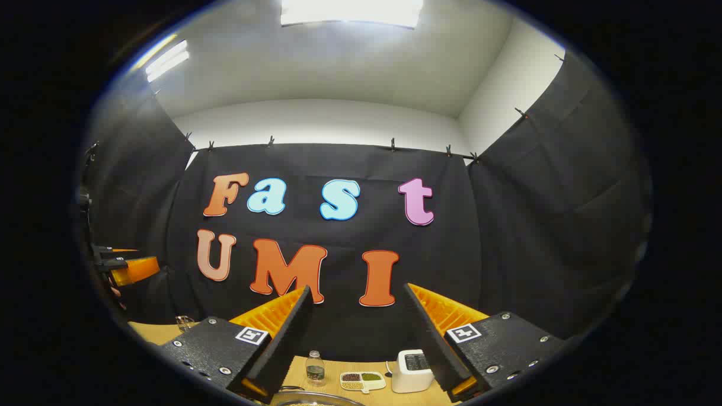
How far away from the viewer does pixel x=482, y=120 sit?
1.61 metres.
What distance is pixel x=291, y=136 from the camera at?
1.86 metres.
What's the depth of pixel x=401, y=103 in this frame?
2.20 metres.
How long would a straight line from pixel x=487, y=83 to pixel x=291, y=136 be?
2.38 metres.
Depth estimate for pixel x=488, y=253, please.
0.77 metres.
